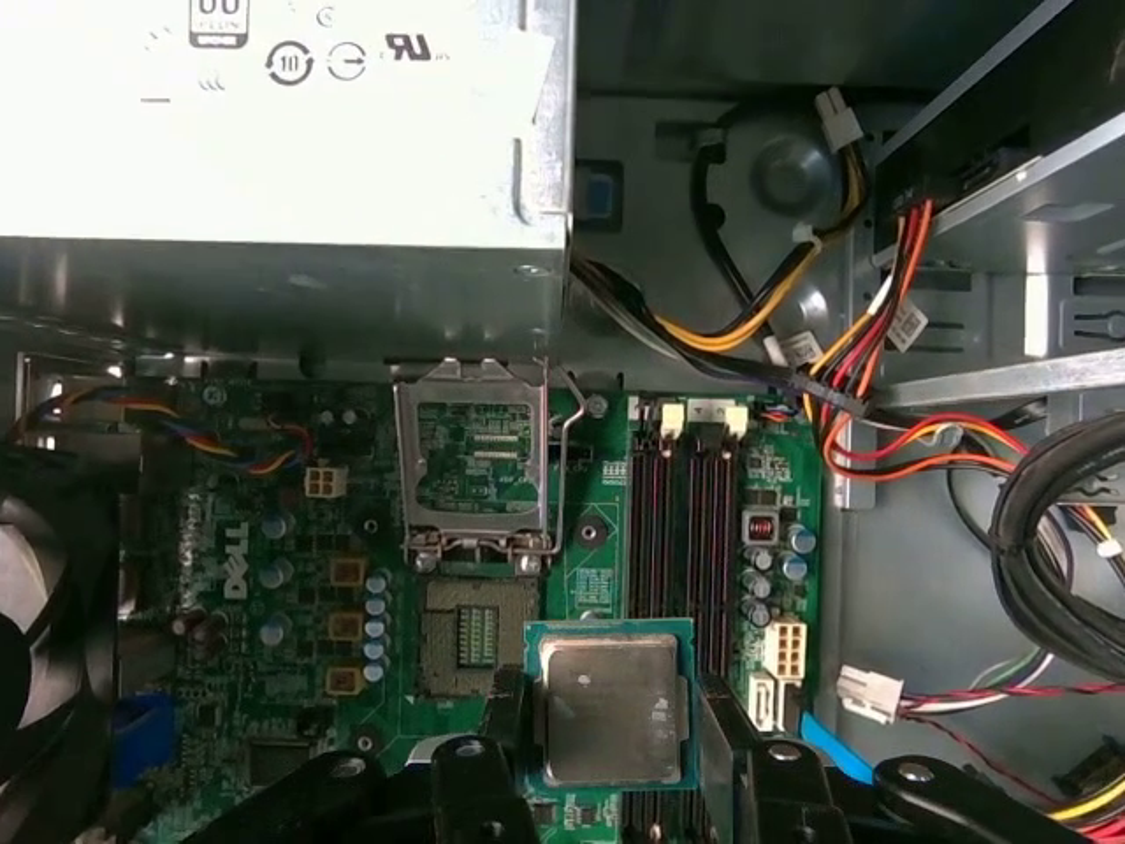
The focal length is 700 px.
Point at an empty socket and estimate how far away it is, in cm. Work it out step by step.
Position in the image: (475, 635)
Edges: (479, 579), (479, 695)
Size in pixels = 695 - 579 = 116 px
True size ~ 4.0 cm
Depth = focal length * true size / size in pixels = 700 * 4.0 / 116 = 24.1 cm
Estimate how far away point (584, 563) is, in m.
0.239
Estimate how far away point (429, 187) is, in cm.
9.9
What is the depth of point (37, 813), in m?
0.167
